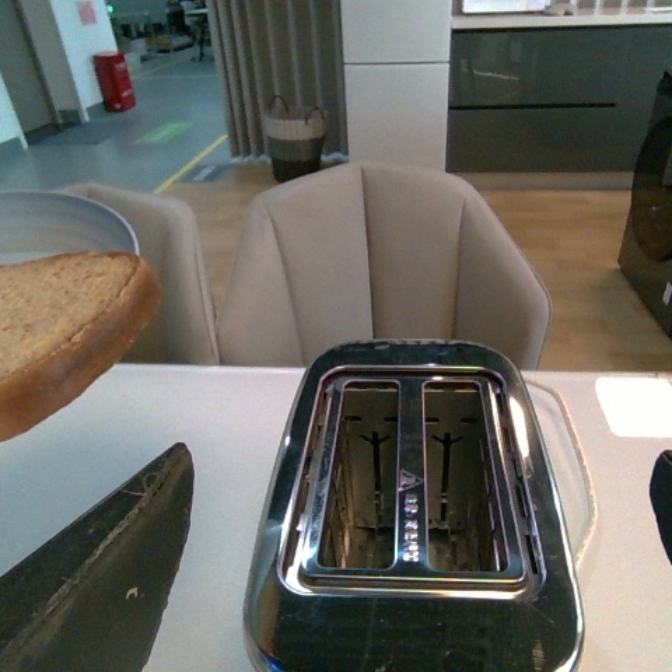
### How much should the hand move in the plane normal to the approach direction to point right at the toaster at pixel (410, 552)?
right: 8 millimetres, then down: 146 millimetres

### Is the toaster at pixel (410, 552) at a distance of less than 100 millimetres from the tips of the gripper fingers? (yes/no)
no

